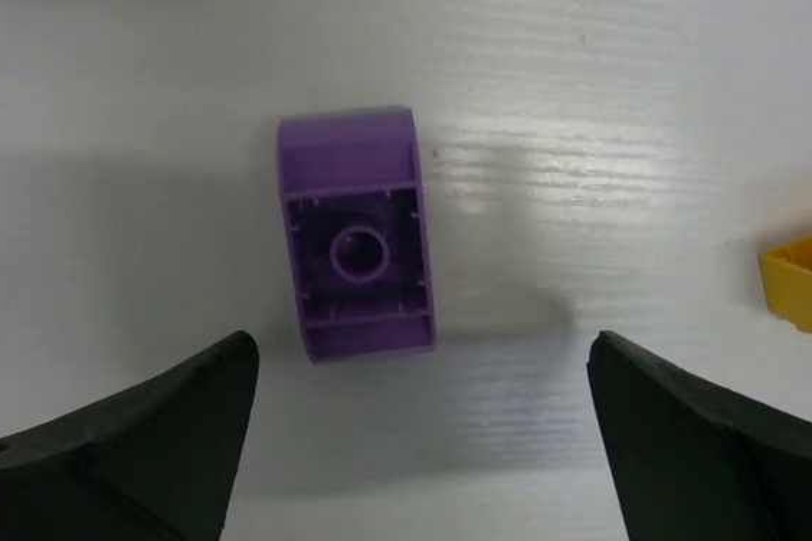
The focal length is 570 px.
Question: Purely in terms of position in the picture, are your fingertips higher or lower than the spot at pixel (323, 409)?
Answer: Higher

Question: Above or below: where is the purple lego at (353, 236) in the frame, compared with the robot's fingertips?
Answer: Above

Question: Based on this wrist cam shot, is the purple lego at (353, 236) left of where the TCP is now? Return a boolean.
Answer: True

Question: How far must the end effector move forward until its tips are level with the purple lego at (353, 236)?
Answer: About 0.01m

